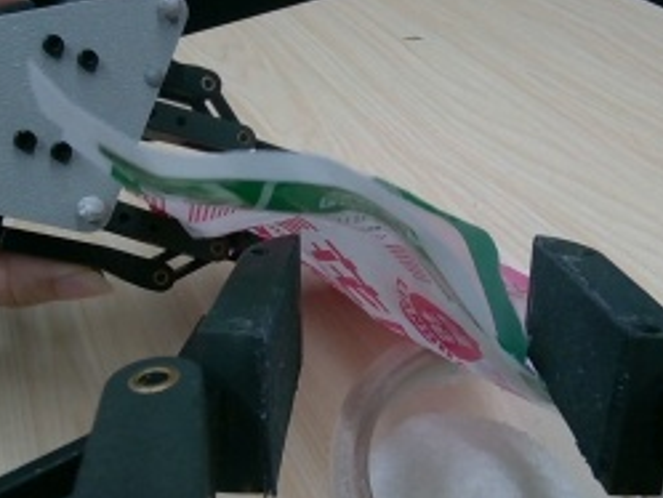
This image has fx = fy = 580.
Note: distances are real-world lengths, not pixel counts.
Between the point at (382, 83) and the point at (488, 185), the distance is 13 centimeters.
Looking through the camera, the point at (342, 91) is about 42 centimeters away.
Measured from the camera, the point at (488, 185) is 34 centimeters away.
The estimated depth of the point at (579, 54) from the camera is 44 centimeters.
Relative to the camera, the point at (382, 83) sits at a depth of 42 centimeters.
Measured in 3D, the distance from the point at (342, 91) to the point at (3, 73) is 32 centimeters.
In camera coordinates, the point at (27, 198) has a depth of 12 centimeters.
